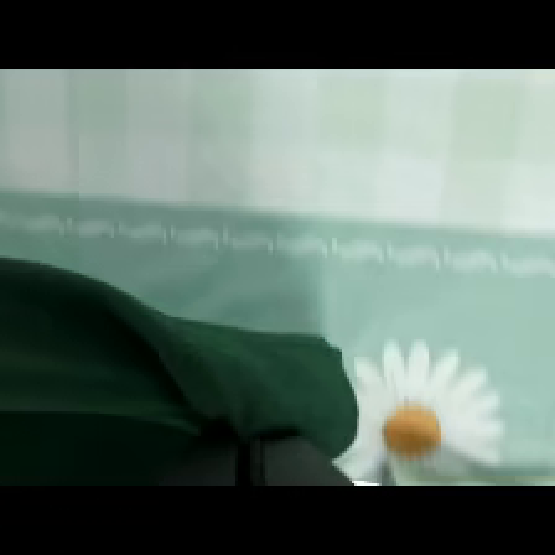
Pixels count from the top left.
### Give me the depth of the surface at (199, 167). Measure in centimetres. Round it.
Roughly 37 centimetres.

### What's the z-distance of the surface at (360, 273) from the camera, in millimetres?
It's about 379 millimetres away.

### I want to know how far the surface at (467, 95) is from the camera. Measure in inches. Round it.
14 inches.

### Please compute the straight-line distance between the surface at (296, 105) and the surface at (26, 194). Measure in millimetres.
I'd say 189 millimetres.

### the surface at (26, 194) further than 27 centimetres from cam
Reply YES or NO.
YES

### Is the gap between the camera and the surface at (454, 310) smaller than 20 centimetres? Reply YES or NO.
NO

